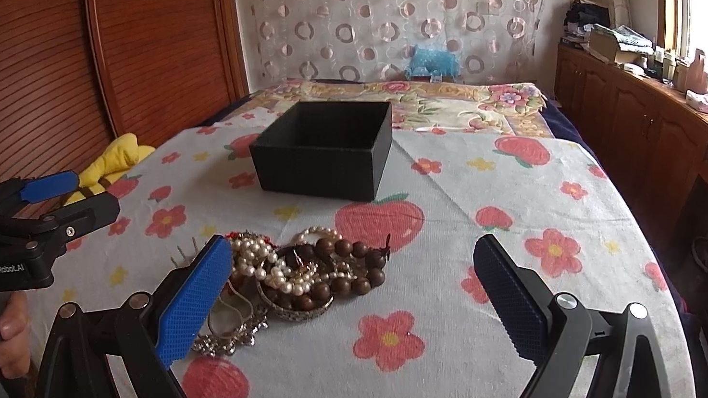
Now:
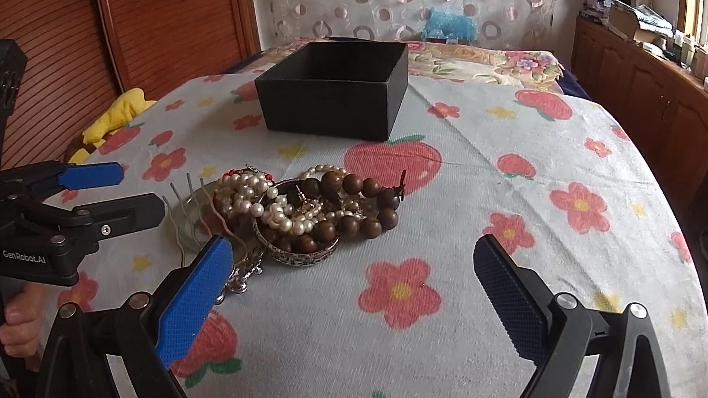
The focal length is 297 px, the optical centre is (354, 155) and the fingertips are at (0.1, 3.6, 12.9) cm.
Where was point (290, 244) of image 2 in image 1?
[291, 303]
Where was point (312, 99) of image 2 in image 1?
[304, 165]
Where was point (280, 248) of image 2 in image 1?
[283, 307]
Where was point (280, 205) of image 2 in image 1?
[280, 268]
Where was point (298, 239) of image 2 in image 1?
[297, 299]
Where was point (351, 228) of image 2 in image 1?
[343, 287]
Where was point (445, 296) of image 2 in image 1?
[428, 342]
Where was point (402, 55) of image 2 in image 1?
[386, 116]
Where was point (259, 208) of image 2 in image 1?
[262, 273]
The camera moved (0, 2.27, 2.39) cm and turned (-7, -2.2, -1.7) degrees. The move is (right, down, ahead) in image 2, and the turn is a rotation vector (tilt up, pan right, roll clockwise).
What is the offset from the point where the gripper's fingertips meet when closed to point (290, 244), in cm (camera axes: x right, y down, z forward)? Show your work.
Match in image 1: (291, 303)
Lens distortion: too large to triangulate
Depth ≈ 16.6 cm
Right of the camera ≈ -3.7 cm
Down from the camera ≈ 5.2 cm
Offset = (right, down, depth) - fingertips = (-3.7, 5.2, 16.6) - (0.1, 3.6, 12.9) = (-3.8, 1.6, 3.7) cm
Between the fingers? no
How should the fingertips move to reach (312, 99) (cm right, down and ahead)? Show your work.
Match in image 1: (304, 165)
Lens distortion: small
Without the rotation = (304, 165) rotated by (7, 2.2, 1.7) degrees = (316, 127)
Shift in y = 127 - 99 = 28 px
Pixels from centre = 127 - 155 = -28 px
Depth = (focal length × move down - pixels from centre × move ahead) / shift = (297 × 2.27 - (-28) × 2.39) / 28 = (674.19 - (-66.92)) / 28 = 741.11 / 28 = 26.5 cm
Right of the camera = (x - centre x) × depth / focal length = (312 - 354) × 26.5 / 297 = -3.7 cm
Down from the camera = (y - centre y) × depth / focal length = (99 - 155) × 26.5 / 297 = -5.0 cm
Offset = (right, down, depth) - fingertips = (-3.7, -5.0, 26.5) - (0.1, 3.6, 12.9) = (-3.8, -8.6, 13.6) cm
Between the fingers? no
